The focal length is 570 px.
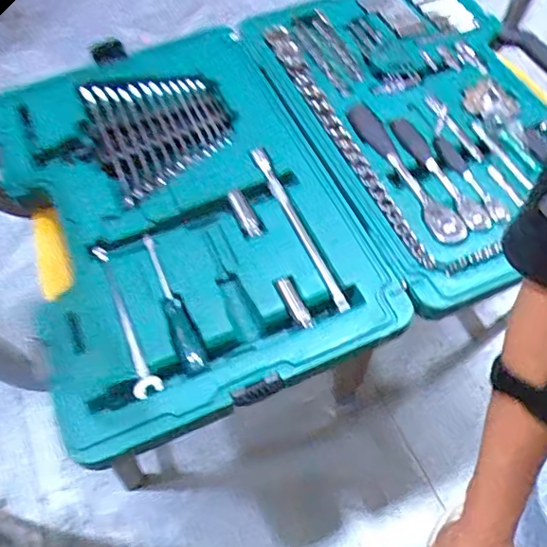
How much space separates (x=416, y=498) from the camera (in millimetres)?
946

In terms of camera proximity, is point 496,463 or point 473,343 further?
point 473,343

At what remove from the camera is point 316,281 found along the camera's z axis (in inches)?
25.09

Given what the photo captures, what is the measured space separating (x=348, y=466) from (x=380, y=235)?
49.2 cm

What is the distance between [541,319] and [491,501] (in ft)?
0.52

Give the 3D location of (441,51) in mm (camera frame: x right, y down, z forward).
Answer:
(246, -325, 826)

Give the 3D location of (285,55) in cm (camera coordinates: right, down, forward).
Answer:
(1.9, -33.8, 88.0)

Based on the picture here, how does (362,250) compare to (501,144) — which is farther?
(501,144)

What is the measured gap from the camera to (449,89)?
0.79 metres

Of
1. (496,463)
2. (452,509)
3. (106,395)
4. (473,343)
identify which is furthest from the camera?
(473,343)

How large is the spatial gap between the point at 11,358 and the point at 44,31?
130.7 centimetres

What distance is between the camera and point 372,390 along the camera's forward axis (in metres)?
1.03

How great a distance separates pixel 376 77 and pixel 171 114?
302 millimetres

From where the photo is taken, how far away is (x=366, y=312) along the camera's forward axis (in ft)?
2.01

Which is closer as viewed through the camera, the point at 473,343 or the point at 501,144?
the point at 501,144

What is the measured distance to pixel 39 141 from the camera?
794 millimetres

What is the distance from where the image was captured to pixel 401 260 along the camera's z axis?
645mm

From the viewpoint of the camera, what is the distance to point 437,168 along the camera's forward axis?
28.23 inches

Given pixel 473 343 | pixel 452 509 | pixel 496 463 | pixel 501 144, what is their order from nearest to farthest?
pixel 496 463 → pixel 501 144 → pixel 452 509 → pixel 473 343

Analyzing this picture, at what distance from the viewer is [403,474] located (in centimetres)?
97.6

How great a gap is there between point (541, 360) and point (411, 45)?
58.2 cm

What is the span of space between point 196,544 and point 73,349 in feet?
1.52

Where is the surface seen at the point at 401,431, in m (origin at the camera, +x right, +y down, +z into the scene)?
(0.227, 0.281, 1.016)
